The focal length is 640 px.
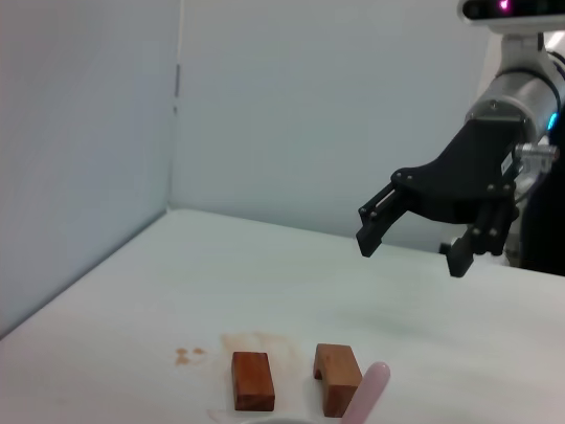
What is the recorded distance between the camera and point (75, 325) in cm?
58.0

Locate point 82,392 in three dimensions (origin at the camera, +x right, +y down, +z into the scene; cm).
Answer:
(-15.5, 14.0, 48.9)

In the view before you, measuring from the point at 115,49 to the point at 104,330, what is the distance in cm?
28.7

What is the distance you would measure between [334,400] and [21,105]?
13.48 inches

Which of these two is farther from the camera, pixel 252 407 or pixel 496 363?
pixel 496 363

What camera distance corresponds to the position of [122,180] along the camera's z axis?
2.407 ft

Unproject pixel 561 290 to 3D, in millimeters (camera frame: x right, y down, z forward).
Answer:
(339, 96, 793)

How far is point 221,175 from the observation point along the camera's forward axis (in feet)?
2.920

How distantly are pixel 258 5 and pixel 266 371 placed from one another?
19.19 inches

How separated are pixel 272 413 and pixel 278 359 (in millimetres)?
78

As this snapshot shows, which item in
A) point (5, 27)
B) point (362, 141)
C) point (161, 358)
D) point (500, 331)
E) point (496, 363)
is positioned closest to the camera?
point (5, 27)

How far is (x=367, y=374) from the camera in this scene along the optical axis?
329 mm

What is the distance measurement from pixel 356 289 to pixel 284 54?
31.8 cm

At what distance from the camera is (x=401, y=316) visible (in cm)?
67.5

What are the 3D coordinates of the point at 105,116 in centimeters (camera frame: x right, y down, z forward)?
(-18.4, -9.9, 66.2)

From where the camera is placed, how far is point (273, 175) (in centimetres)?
88.3

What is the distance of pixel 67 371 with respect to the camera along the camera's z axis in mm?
511

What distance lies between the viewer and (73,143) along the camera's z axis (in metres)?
0.607

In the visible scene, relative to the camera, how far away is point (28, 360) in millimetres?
518

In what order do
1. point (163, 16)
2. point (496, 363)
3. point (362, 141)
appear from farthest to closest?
point (362, 141) → point (163, 16) → point (496, 363)

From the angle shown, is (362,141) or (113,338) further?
(362,141)

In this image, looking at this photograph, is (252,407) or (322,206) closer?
(252,407)

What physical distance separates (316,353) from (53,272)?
0.886 ft
